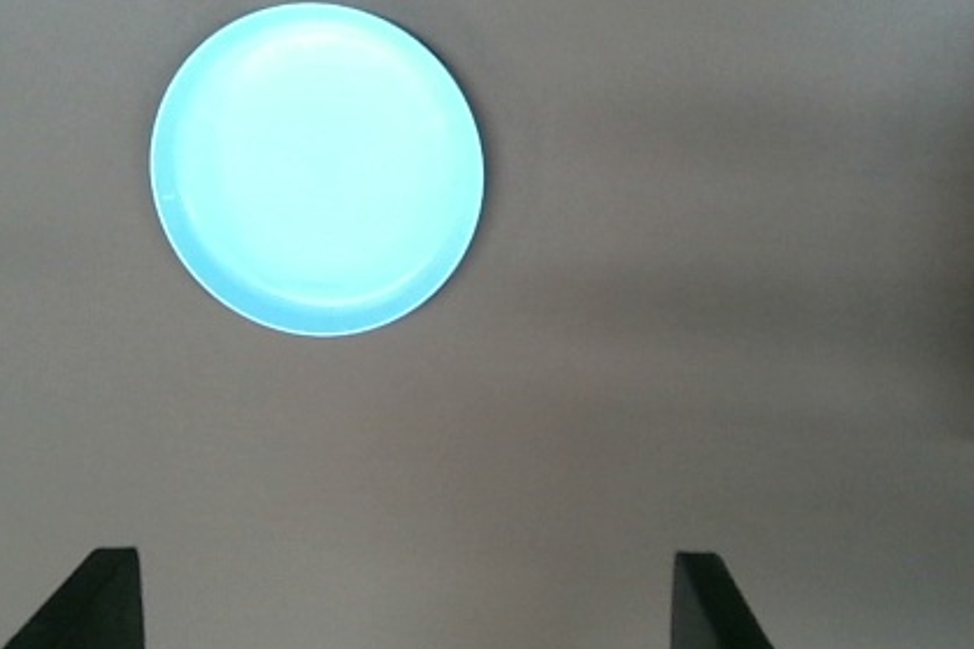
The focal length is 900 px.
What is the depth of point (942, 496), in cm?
55.0
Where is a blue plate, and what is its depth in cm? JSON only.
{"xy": [319, 180], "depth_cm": 50.9}
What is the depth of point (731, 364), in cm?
53.3
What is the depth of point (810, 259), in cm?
51.5
